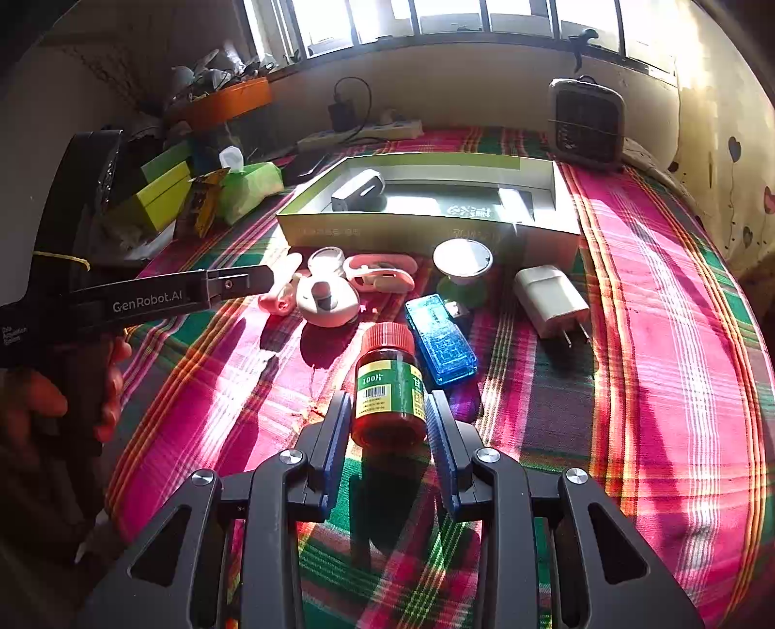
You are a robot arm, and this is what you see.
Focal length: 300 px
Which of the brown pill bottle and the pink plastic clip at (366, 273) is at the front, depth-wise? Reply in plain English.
Of the brown pill bottle and the pink plastic clip at (366, 273), the camera is closer to the brown pill bottle.

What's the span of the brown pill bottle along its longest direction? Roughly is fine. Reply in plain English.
The longest side of the brown pill bottle is approximately 60 mm.

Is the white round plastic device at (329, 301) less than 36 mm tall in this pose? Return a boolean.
true

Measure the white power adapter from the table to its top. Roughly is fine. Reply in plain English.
As it sits, the white power adapter is 20 mm tall.

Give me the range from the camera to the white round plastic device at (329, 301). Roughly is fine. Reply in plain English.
Seen from the camera, the white round plastic device at (329, 301) lies at a depth of 177 mm.

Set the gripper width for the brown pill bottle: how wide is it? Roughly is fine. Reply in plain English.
To grasp the brown pill bottle, the gripper must open about 28 mm.

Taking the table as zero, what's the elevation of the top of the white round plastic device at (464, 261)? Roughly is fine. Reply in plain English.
The top of the white round plastic device at (464, 261) is 31 mm above the table.

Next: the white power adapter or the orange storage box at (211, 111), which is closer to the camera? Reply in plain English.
Checking the white power adapter against the orange storage box at (211, 111), the one with less depth is the white power adapter.

